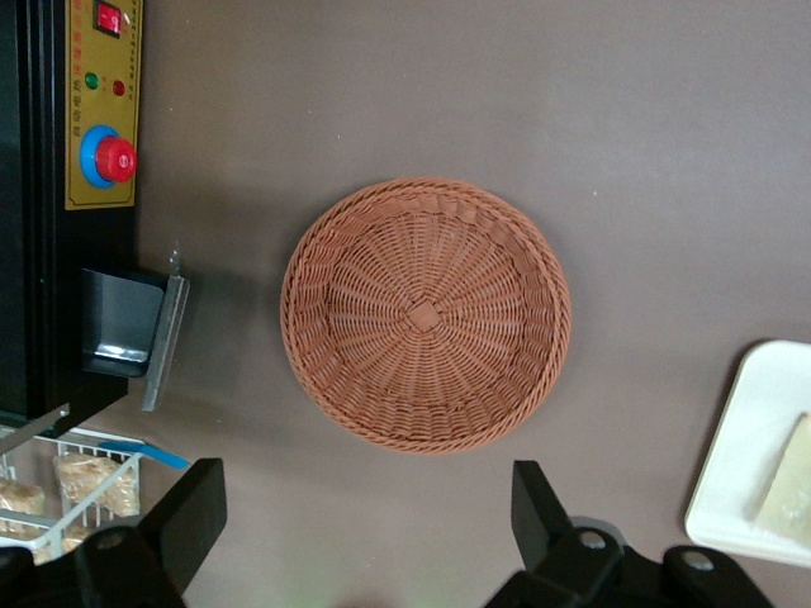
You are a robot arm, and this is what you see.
- How far is the basket at (427, 316) beyond where the jaws currently end, along the gripper axis?
- 37.4 cm
- If I wanted my jaws lined up with the basket at (427, 316), how far would I slide sideways?
- right: 3.5 cm
